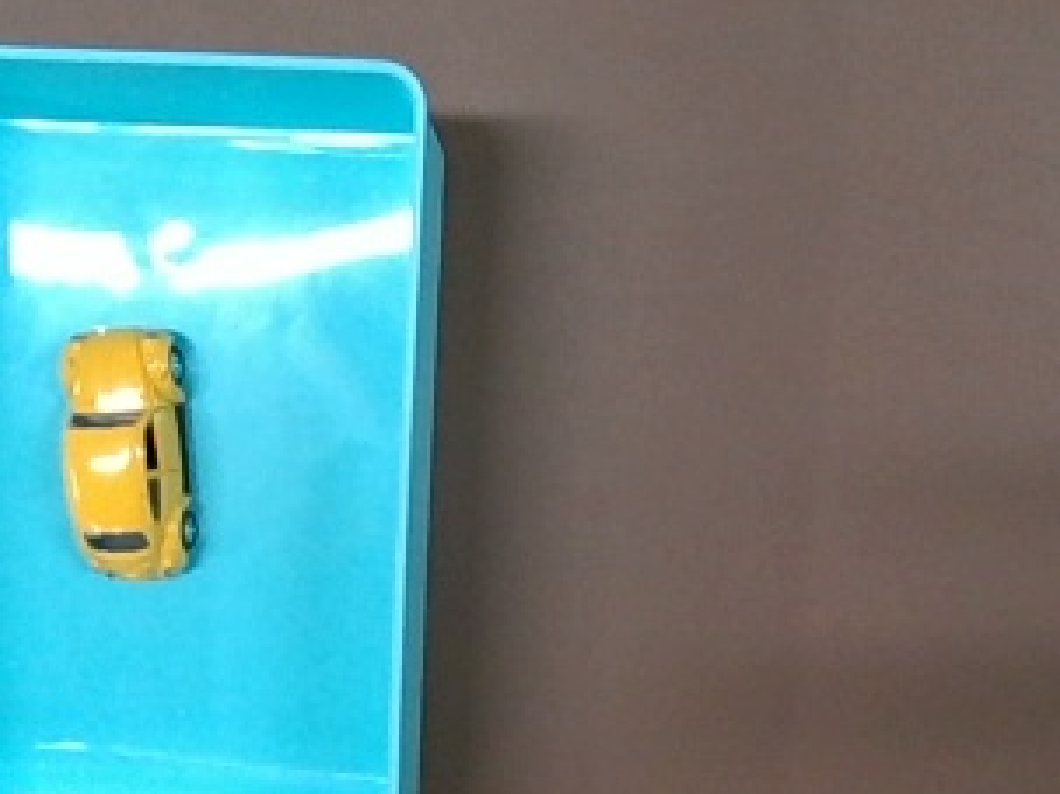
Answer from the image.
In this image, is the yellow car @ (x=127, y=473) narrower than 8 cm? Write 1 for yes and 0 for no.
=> 1
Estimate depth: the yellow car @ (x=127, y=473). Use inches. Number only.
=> 21.6
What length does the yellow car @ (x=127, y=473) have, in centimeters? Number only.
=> 10.4
